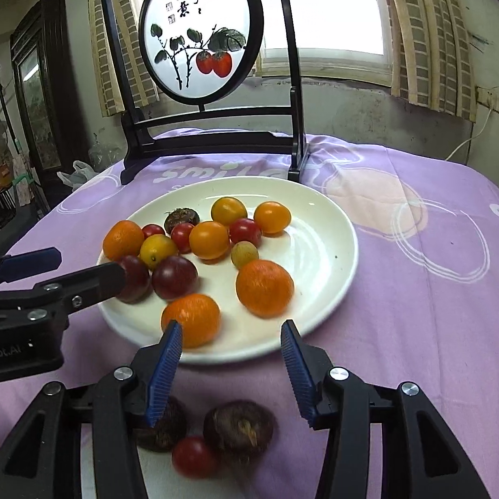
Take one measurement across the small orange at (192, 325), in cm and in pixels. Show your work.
Real size: about 3.5 cm
Edges: (182, 297), (200, 345)
Apparent size = sqrt((200 - 182)^2 + (345 - 297)^2) = 51 px
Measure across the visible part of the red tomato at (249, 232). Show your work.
Real size: about 3.2 cm
Edges: (229, 229), (262, 234)
Apparent size = sqrt((262 - 229)^2 + (234 - 229)^2) = 33 px
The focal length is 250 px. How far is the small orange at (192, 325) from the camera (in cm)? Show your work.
Depth = focal length * real size / apparent size = 250 * 3.5 / 51 = 17.2 cm
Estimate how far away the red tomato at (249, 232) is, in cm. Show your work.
Depth = focal length * real size / apparent size = 250 * 3.2 / 33 = 24.2 cm
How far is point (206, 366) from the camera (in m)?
0.174
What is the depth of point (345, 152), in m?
0.400
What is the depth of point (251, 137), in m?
0.391
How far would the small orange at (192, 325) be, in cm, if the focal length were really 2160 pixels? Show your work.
Depth = focal length * real size / apparent size = 2160 * 3.5 / 51 = 148.2 cm
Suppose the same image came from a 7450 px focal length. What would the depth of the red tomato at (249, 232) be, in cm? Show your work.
Depth = focal length * real size / apparent size = 7450 * 3.2 / 33 = 722.4 cm
